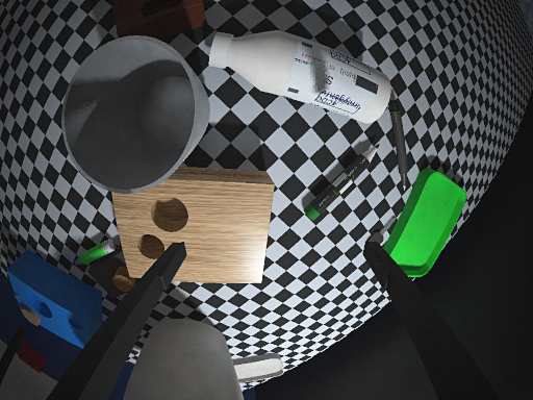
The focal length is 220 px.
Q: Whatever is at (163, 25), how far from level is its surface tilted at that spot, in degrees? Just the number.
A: 90
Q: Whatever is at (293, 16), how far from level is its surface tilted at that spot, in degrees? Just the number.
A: 0
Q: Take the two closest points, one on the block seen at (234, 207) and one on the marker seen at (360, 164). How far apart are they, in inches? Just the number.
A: 1.8
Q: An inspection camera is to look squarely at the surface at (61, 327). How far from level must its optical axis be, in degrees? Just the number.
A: 90
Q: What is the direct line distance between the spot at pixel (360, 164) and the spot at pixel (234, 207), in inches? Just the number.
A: 5.5
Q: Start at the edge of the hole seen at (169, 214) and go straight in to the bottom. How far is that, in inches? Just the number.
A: 0.8
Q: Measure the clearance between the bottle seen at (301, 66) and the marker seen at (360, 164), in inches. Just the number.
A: 1.5
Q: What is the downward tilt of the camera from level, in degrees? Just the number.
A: 66
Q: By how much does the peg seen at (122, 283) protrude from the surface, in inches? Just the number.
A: 0.7
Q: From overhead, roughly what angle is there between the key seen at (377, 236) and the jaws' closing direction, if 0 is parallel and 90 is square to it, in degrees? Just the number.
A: 48
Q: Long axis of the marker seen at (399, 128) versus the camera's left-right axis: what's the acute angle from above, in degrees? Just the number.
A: 70
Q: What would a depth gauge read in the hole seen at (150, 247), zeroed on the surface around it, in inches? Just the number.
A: 1.0
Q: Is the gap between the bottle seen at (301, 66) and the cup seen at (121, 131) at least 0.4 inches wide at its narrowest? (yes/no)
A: yes
